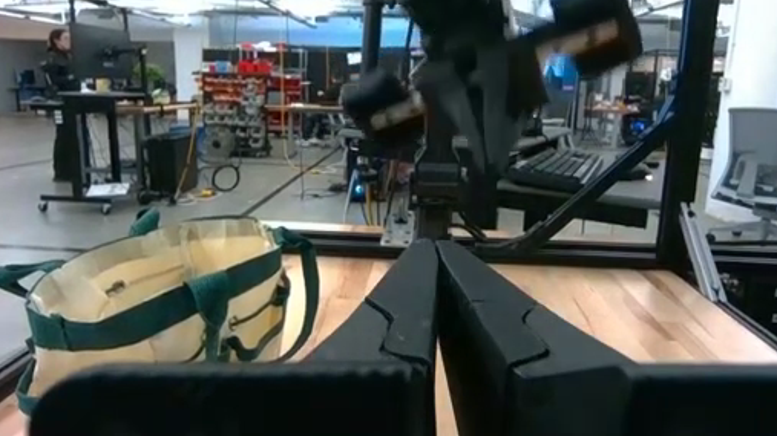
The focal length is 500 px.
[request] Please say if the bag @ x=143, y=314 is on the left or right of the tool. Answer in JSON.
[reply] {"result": "left"}
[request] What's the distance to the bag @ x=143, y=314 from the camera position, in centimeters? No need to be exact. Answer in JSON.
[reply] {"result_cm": 27}
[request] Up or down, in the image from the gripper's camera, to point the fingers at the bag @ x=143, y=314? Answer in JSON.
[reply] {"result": "down"}
